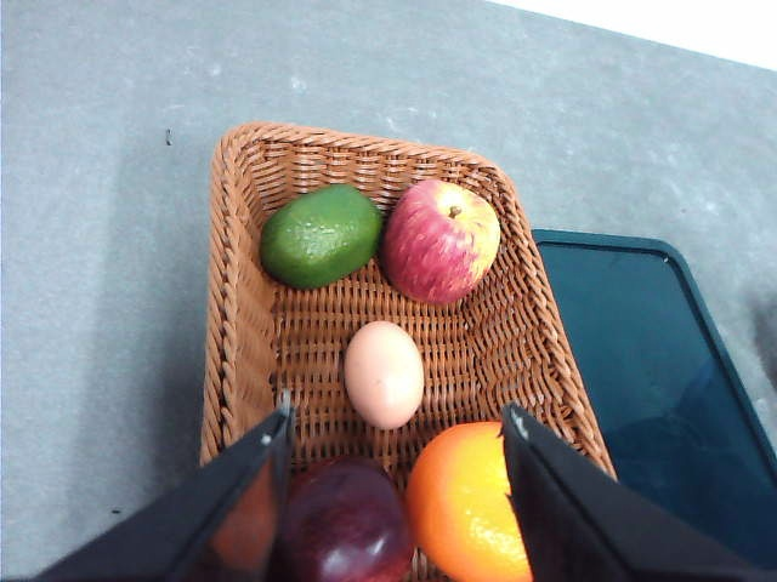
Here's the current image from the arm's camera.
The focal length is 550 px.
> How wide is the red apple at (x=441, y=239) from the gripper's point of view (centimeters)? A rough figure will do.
7 cm
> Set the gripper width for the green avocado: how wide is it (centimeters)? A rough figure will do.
5 cm
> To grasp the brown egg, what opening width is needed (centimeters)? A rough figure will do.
4 cm
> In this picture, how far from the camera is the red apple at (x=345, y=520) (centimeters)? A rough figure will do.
22 cm
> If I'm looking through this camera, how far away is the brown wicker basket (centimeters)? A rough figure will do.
34 cm
